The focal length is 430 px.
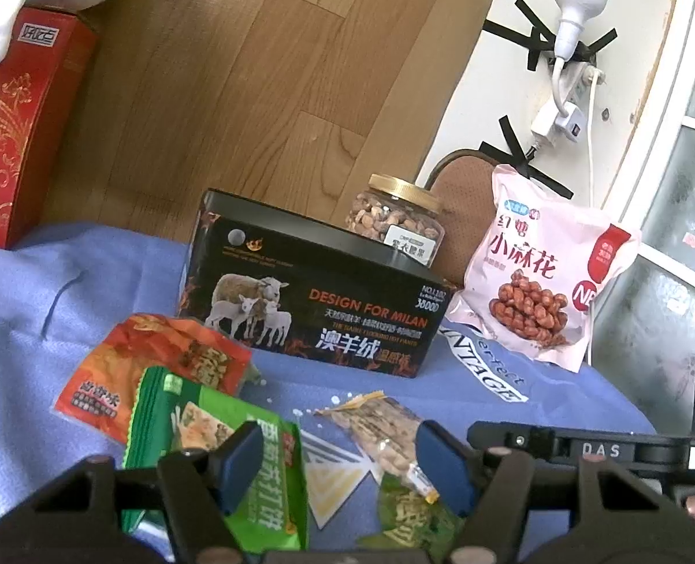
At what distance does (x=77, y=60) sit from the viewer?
0.279 meters

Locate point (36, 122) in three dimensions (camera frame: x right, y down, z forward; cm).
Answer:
(-23.3, -12.9, 24.7)

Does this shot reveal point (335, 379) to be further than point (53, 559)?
Yes

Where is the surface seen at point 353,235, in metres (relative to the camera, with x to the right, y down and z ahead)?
(0.006, -0.046, 0.418)

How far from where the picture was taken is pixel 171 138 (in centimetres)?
40.9

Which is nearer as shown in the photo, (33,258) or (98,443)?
(98,443)

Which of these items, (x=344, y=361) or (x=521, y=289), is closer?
(x=344, y=361)

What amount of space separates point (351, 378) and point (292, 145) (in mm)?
281

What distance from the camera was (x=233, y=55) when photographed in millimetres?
395

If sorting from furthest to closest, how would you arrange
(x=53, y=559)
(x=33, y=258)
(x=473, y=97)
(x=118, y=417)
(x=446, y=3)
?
(x=473, y=97) → (x=446, y=3) → (x=33, y=258) → (x=118, y=417) → (x=53, y=559)

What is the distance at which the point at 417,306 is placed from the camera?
1.072 ft

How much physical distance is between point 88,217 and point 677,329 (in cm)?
84.0

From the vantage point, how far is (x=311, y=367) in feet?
0.982

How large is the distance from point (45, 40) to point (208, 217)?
202 millimetres

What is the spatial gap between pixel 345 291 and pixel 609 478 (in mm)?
241

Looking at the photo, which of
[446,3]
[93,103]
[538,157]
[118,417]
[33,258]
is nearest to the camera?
[118,417]

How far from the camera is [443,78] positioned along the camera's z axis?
49.2cm

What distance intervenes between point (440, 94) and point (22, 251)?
485 millimetres

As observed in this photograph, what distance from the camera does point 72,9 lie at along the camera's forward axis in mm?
250

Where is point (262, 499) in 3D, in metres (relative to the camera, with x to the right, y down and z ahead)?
(-0.031, 0.079, 0.141)

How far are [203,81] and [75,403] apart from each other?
362 mm

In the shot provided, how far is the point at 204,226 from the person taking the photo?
0.261 meters

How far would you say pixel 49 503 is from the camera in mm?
58
